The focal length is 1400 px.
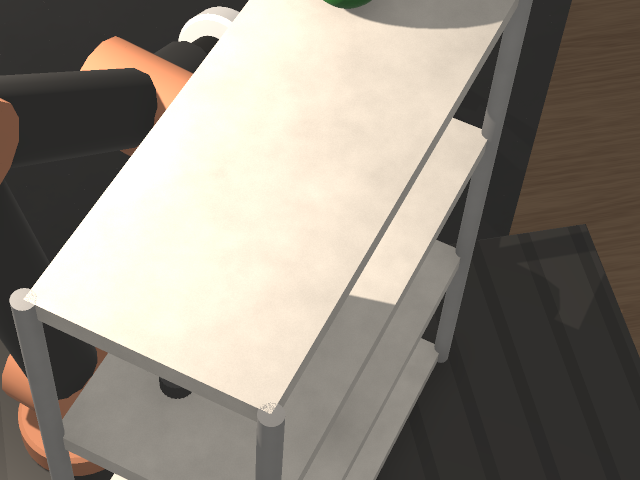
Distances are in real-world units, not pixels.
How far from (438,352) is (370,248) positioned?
0.577m

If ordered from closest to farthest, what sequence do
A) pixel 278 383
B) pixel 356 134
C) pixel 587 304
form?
1. pixel 278 383
2. pixel 356 134
3. pixel 587 304

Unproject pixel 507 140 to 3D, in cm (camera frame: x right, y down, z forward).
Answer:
(23.3, -12.4, 174.4)

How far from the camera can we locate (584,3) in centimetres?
265.2

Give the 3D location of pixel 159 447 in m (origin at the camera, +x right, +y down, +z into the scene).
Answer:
(-0.114, 0.147, 0.996)

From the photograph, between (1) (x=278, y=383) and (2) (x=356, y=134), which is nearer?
(1) (x=278, y=383)

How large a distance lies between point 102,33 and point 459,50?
55.6 centimetres

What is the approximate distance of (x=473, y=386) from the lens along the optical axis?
4.780ft

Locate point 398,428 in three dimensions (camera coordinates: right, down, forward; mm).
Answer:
(78, 188, 1404)

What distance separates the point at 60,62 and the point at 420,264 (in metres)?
0.539

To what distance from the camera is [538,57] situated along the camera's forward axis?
162.7cm

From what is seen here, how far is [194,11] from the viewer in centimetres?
144.8

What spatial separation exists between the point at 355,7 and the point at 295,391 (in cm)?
28.1

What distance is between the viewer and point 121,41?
3.897 feet

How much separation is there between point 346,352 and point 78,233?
0.251 meters

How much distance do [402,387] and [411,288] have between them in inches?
6.81

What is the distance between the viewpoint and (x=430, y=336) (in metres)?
1.490

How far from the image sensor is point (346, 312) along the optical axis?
1.070 m

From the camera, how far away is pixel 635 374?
1.475 meters

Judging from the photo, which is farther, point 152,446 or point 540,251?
point 540,251

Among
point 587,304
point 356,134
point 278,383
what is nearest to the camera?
point 278,383

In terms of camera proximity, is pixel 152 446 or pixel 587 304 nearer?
pixel 152 446

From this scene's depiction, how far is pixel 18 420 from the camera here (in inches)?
54.05
